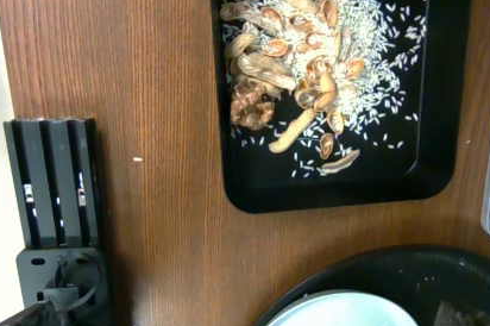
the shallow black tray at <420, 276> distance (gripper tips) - 33.4 cm
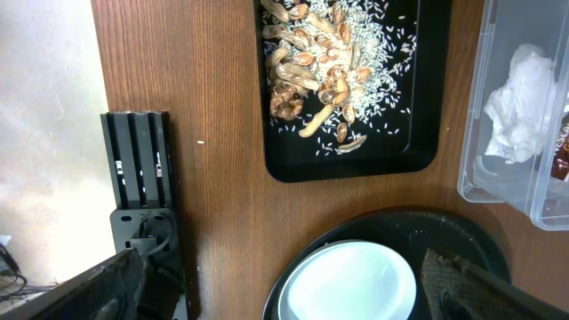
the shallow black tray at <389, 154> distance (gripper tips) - 28.5 cm
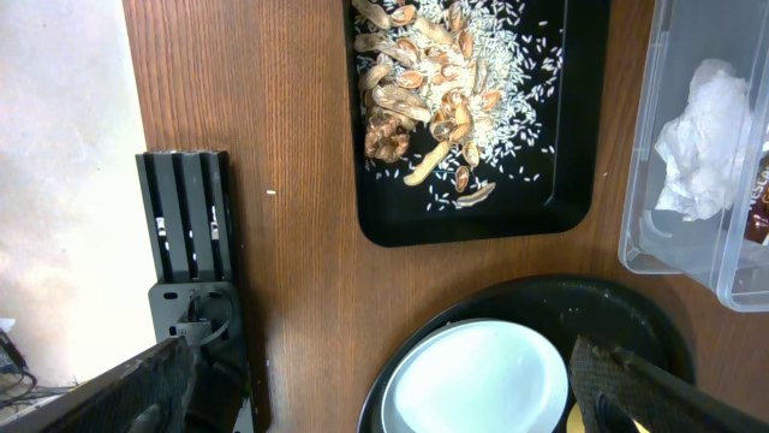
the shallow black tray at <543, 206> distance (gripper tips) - 29.3 cm
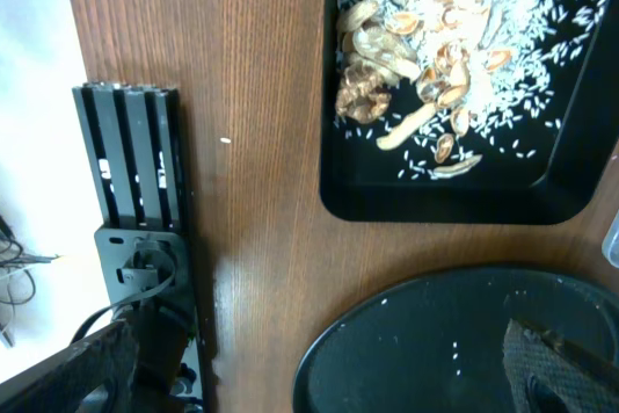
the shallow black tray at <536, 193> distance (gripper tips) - 26.0 cm
